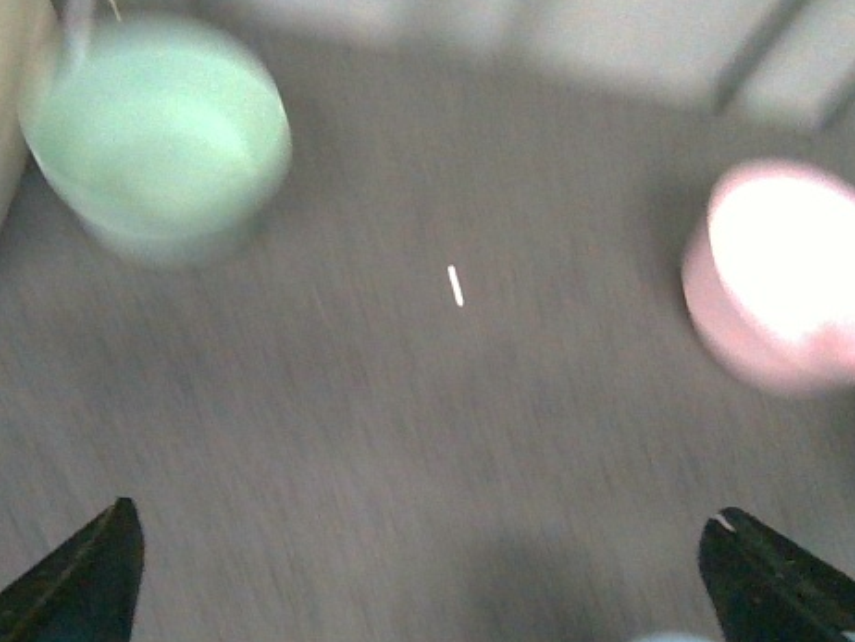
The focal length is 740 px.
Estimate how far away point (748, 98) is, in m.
0.497
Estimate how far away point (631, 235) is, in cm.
43.1
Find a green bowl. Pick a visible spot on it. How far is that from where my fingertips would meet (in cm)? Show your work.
Where the fingertips would meet: pixel (415, 530), depth ≈ 10.2 cm
Green bowl: pixel (160, 132), depth ≈ 38.9 cm
Ahead = object depth - fingertip depth = 38.9 - 10.2 = 28.7 cm
Right of the fingertips ≈ -11.0 cm
Down from the fingertips ≈ -15.0 cm
Distance = √(ahead² + right² + down²) = √(28.7² + (-11.0)² + (-15.0)²) = 34.2 cm
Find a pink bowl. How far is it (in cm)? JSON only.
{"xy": [805, 300], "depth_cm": 41.6}
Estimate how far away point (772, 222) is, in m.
0.415
